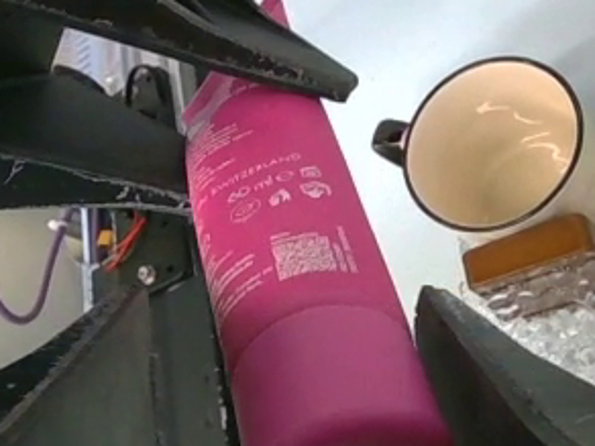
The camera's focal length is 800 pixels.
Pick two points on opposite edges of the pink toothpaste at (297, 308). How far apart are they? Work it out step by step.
True span ≈ 2.8 cm
Endpoints: (219, 324), (393, 289)
Apparent span = √((393 - 219)² + (324 - 289)²) = 177 px
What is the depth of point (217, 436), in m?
0.529
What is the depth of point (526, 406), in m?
0.089
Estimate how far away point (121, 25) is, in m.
0.158
